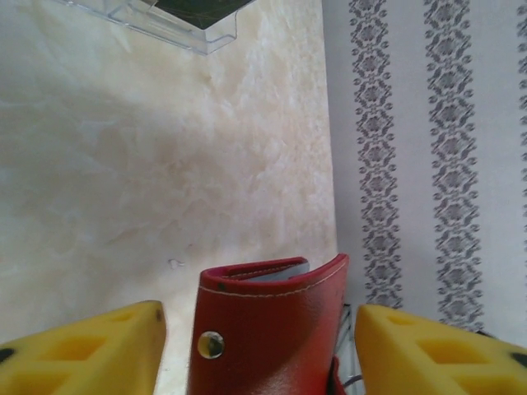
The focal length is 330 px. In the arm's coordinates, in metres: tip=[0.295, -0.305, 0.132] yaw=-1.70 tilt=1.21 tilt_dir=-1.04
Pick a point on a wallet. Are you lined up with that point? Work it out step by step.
Wallet: at (268, 316)
Where the gripper would land, going straight down: (260, 318)
Error right in the image ≈ -0.011 m, ignoring height (the point only appears right of the landing spot because of the viewpoint)
Error up in the image ≈ 0.004 m
Image right, in the arm's axes = (cos(yaw), sin(yaw)) = (cos(-1.70), sin(-1.70)) = (-0.129, -0.992)
Image up, in the arm's axes = (-sin(yaw), cos(yaw)) = (0.992, -0.129)
Move = error right * image right + error up * image up = -0.011 * (-0.129, -0.992) + 0.004 * (0.992, -0.129) = (0.005, 0.010) m
Target = tip + move = (0.295, -0.305) + (0.005, 0.010) = (0.300, -0.295) m
Length of the move = sqrt(0.005^2 + 0.010^2) = 0.011 m
Lined up (within 0.02 m)? 0.011 < 0.02, so yes
